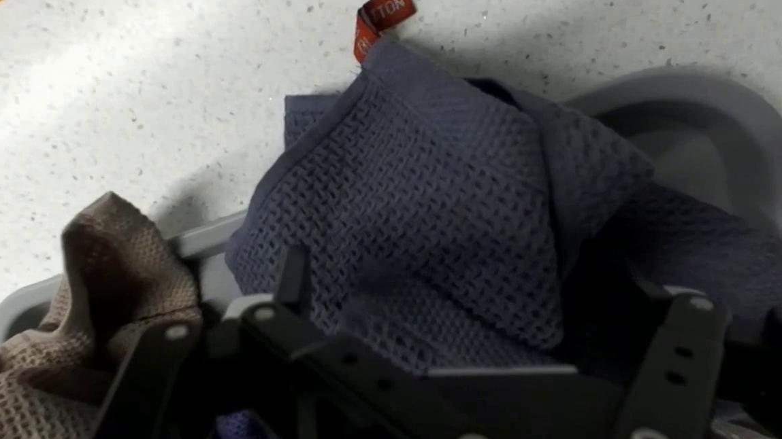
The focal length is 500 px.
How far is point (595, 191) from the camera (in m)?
0.149
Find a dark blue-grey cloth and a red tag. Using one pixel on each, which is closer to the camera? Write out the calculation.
Dark blue-grey cloth: at (422, 190), depth ≈ 16.2 cm
Red tag: at (390, 9), depth ≈ 20.7 cm
Depths: 16.2 < 20.7
Answer: dark blue-grey cloth
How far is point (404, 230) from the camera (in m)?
0.165
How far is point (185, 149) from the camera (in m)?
0.244
